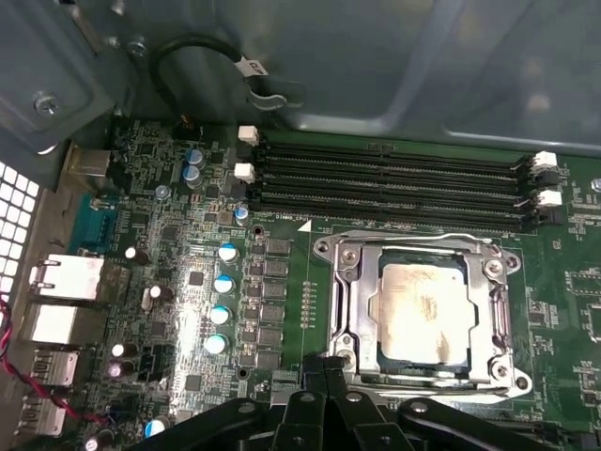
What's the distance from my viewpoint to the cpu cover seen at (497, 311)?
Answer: 17.2 cm.
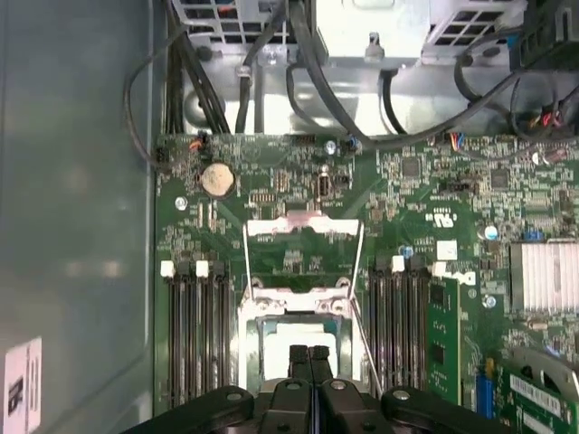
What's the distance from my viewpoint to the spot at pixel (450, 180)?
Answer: 23.0 cm.
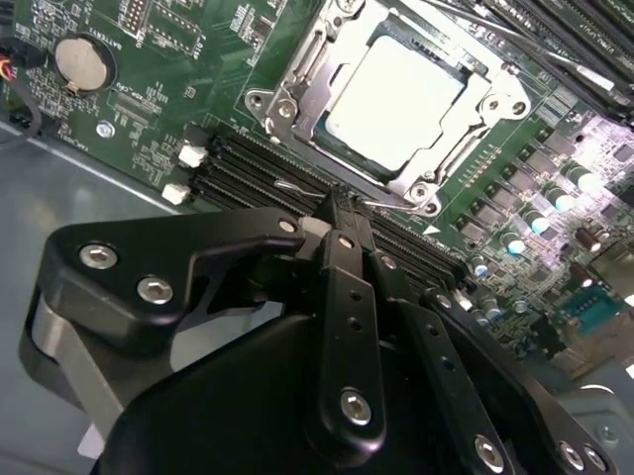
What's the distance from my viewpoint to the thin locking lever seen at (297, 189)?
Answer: 18.4 cm.
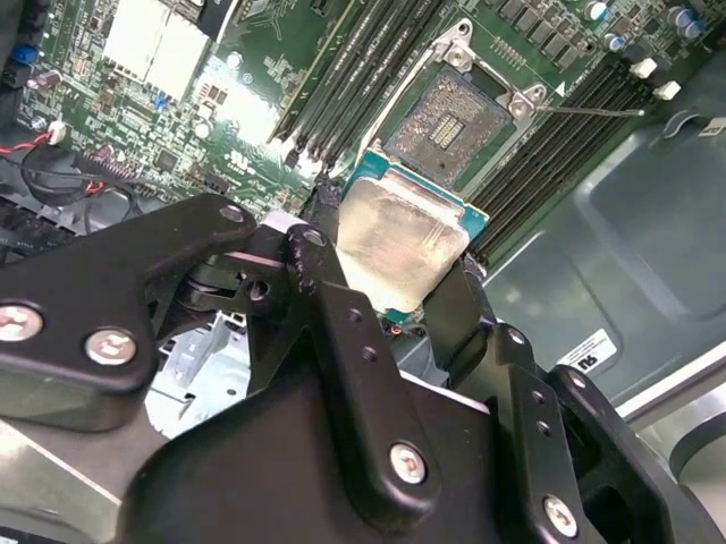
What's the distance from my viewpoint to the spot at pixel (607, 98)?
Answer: 25.2 cm.
